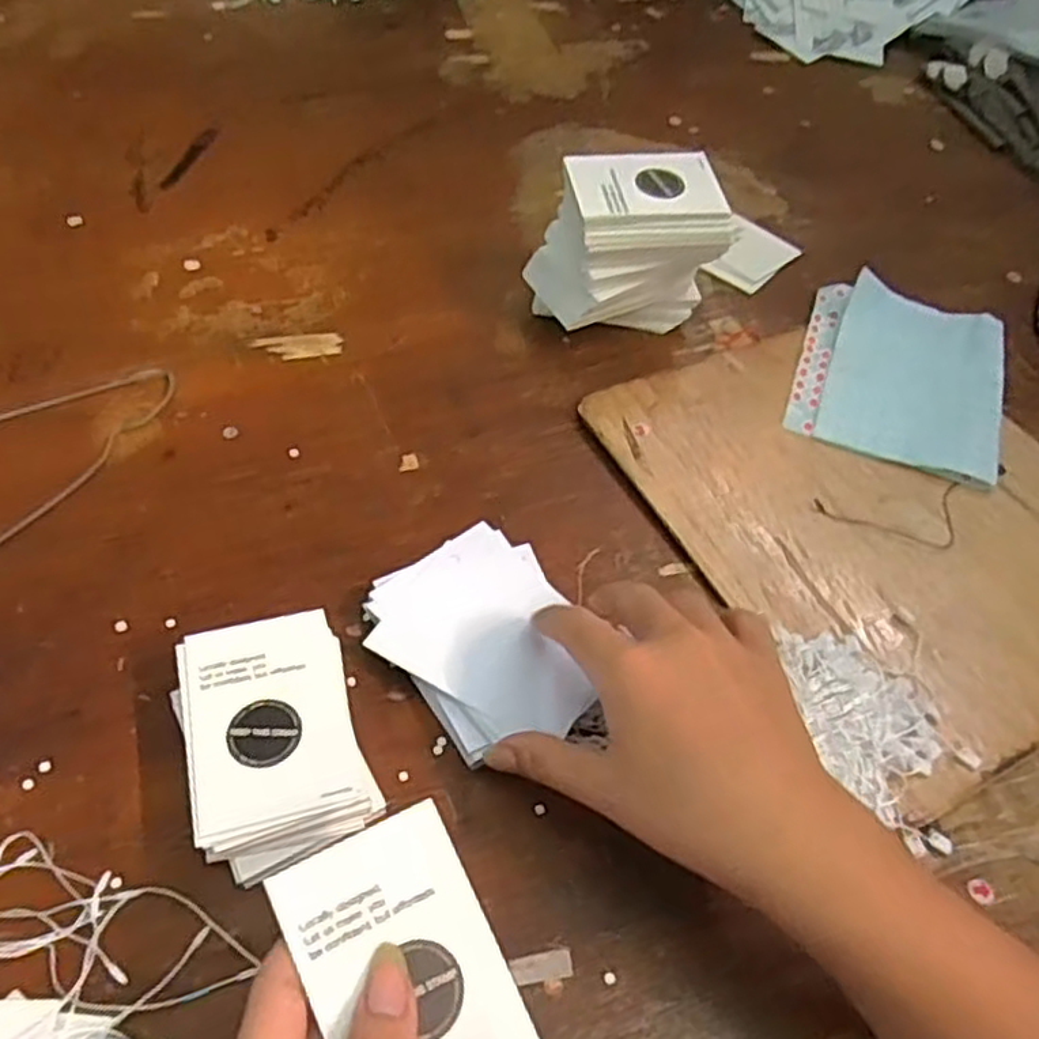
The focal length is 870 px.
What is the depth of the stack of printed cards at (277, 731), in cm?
36.8
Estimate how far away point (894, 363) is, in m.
0.550
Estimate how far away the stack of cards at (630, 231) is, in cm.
55.0
